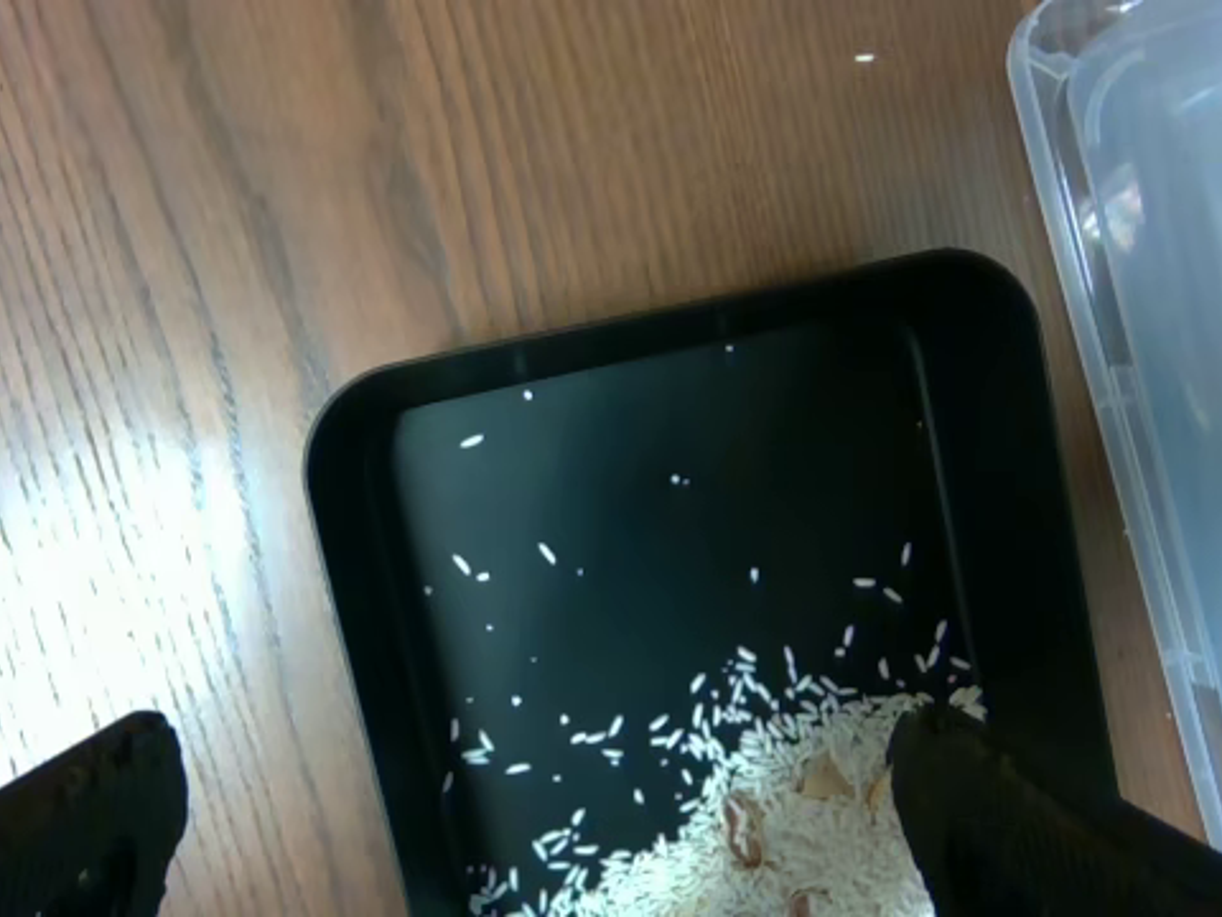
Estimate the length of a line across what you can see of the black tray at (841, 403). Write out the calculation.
True span ≈ 19.2 cm
Edge pixels: (344, 645), (1068, 513)
Span in pixels = √((1068 − 344)² + (645 − 513)²) = 736 px
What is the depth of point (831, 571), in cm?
24.5
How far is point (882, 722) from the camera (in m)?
0.25
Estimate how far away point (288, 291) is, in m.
0.23
